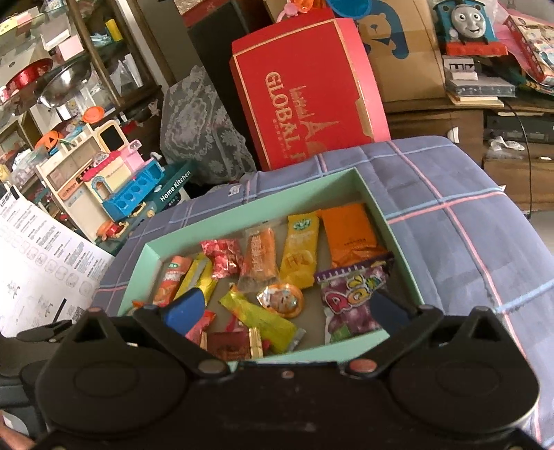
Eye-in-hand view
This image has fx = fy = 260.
Between the plaid cloth at pixel (449, 214) and the orange pouch at pixel (349, 234), the distance is 5.7 inches.
The distance of the surface at (463, 79) from the purple grape bag at pixel (349, 300) is about 26.1 inches.
Between the plaid cloth at pixel (449, 214) and the purple grape bag at pixel (349, 300), the nearer to the camera turns out to be the purple grape bag.
